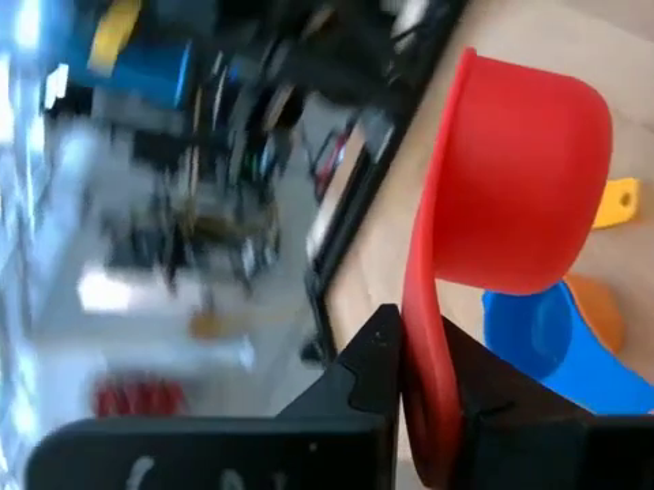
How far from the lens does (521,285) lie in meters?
0.12

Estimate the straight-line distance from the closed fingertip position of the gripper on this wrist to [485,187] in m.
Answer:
0.04

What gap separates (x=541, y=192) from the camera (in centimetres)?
10.8

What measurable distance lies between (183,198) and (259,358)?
1720 mm

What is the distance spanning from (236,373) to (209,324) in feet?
1.93

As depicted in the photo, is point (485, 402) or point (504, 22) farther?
point (504, 22)

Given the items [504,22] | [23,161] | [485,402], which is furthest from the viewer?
[23,161]

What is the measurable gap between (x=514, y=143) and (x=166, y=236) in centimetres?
456.0

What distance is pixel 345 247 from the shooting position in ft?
2.35

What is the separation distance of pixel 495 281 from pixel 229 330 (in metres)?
4.69

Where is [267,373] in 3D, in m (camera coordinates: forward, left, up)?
(4.132, 0.535, -1.189)

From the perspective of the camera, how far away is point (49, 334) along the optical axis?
4236 millimetres

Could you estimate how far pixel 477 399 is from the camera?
0.06 meters

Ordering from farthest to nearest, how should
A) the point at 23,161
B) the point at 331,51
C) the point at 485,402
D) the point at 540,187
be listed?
the point at 23,161 > the point at 331,51 > the point at 540,187 > the point at 485,402

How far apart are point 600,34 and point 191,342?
4635mm

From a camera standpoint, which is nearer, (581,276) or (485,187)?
(485,187)

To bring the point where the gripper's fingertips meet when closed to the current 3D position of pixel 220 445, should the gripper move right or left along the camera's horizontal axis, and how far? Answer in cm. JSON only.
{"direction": "left", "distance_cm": 3.0}

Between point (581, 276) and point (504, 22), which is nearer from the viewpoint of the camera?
point (581, 276)

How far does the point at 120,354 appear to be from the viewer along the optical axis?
14.438ft

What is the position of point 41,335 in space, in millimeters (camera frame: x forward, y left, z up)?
(4218, 2558, -819)

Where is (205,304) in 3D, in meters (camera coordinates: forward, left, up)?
(4.570, 1.209, -0.597)

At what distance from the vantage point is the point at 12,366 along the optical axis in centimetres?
417.8

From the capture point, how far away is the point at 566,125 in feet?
0.35

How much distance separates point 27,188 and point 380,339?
4.76 metres

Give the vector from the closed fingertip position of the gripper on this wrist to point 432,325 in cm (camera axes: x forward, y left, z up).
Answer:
(-3.2, 0.3, 0.6)

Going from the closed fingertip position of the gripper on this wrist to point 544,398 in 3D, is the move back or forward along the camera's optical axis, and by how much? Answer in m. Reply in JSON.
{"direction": "back", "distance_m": 0.050}

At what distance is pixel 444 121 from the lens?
0.362 feet
